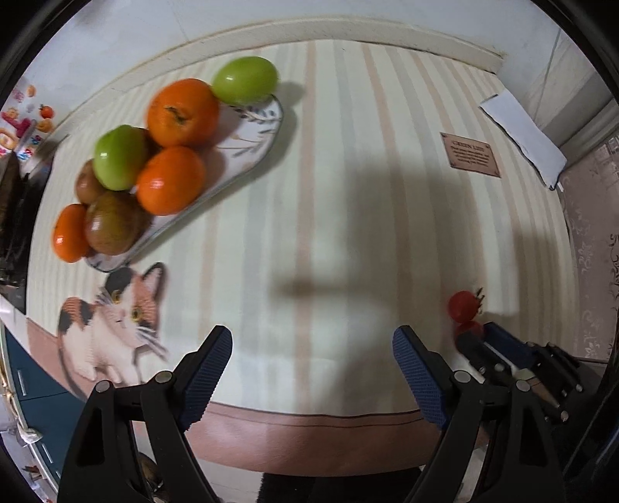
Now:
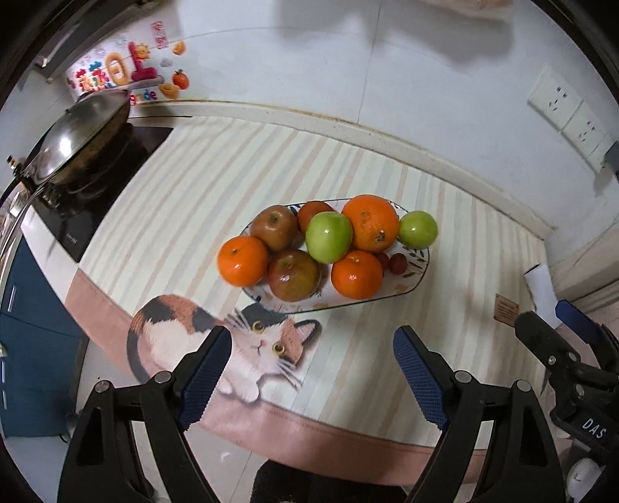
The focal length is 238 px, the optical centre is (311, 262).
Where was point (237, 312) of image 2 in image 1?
[101, 290]
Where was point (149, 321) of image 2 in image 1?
[63, 334]
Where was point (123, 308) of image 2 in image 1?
[51, 332]
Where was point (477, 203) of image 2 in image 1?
[370, 48]
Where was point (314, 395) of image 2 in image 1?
hidden
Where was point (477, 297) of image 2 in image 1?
[406, 145]
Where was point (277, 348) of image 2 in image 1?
[136, 314]
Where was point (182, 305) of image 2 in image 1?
[72, 306]
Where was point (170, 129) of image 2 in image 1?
[54, 156]
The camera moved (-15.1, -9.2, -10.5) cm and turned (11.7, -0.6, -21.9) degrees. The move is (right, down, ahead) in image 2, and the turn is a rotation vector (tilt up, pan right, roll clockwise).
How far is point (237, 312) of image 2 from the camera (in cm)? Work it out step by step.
In image 1: (101, 290)
Lens distortion: too large to triangulate
Estimated depth ≈ 30.8 cm
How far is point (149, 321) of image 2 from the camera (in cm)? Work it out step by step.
In image 1: (63, 334)
Lens distortion: too large to triangulate
Estimated depth ≈ 29.4 cm
